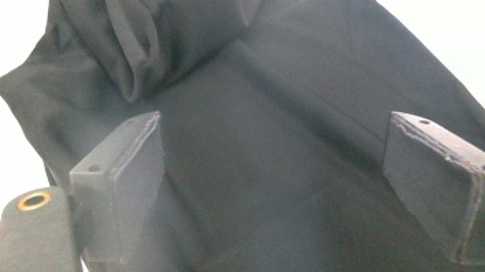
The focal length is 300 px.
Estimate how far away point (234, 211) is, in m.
0.141
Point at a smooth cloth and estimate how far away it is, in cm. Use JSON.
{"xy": [284, 74], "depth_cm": 16.6}
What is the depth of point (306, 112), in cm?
15.7
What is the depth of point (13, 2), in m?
0.206
